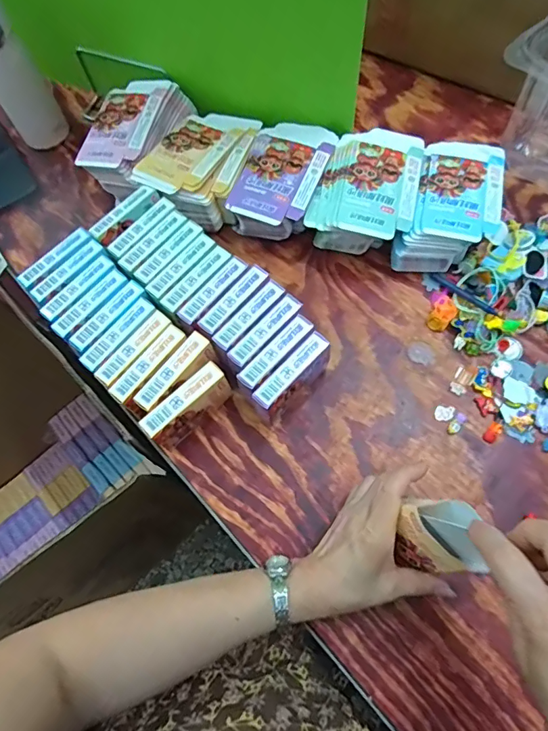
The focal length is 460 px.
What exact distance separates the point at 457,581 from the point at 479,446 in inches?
5.20

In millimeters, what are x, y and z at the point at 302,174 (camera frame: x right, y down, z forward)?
(34, -225, 548)

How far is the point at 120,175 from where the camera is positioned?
56.6 cm

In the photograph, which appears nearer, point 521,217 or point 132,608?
point 132,608

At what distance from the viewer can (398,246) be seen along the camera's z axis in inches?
20.73

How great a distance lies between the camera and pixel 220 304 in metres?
0.483

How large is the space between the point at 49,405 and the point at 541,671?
91.2cm

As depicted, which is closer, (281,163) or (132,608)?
(132,608)

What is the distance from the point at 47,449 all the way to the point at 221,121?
794mm

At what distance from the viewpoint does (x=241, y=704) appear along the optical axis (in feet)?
1.212

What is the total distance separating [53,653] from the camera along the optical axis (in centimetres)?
31.0

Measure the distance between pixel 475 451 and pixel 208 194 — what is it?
41.3cm

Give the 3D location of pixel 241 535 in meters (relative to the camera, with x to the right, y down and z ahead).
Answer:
(-0.032, 0.168, 0.459)

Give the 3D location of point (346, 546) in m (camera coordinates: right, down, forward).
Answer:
(0.059, 0.147, 0.376)

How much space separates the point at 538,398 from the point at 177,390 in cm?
37.4

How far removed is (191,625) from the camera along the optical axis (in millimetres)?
346

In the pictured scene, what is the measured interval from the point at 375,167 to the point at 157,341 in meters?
0.313

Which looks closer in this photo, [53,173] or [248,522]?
[248,522]

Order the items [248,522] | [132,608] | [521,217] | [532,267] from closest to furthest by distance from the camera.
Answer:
[132,608]
[248,522]
[532,267]
[521,217]

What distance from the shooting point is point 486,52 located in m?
0.617

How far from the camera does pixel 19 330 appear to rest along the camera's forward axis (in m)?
0.714

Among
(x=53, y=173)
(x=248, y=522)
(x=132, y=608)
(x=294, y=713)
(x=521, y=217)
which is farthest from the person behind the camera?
(x=53, y=173)

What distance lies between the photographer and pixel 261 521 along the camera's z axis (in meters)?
0.460
